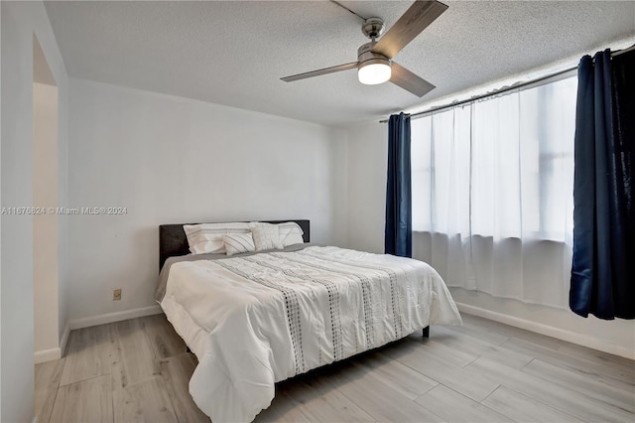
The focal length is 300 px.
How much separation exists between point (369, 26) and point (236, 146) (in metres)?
2.30

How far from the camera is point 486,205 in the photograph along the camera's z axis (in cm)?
306

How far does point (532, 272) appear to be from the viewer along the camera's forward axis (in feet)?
9.08

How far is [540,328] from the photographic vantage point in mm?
2727

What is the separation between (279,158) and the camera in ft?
13.5

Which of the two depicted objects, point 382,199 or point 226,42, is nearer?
point 226,42

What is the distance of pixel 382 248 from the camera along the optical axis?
4.20 m

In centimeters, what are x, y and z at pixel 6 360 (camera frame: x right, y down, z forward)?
(-121, 58, 115)

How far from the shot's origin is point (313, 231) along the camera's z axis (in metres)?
4.51

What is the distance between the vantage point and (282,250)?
3.37 metres

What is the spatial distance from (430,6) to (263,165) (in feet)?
9.46

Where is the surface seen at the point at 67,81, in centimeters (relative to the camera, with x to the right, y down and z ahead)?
(-230, -119, 272)

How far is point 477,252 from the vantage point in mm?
3131

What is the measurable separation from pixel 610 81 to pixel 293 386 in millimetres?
3123

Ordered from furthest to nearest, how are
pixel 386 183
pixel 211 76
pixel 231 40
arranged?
pixel 386 183 → pixel 211 76 → pixel 231 40

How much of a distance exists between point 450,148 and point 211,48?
2.63 m

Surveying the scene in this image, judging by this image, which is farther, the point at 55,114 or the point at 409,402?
the point at 55,114

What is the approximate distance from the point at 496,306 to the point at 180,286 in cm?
304

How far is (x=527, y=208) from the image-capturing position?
2770 mm

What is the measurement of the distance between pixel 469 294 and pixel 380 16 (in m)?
2.88

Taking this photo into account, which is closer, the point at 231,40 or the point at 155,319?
the point at 231,40

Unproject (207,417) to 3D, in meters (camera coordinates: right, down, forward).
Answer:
(-0.60, 1.13, 1.62)

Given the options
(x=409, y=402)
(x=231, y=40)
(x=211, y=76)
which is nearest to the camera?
(x=409, y=402)
